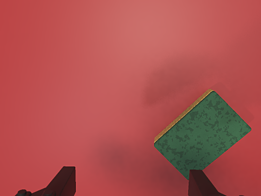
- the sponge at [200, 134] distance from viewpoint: 0.254m.
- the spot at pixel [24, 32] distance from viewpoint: 0.286m.
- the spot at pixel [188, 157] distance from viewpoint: 0.260m.
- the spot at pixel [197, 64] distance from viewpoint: 0.266m.
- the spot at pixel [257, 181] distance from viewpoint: 0.280m.
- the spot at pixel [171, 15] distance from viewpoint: 0.260m.
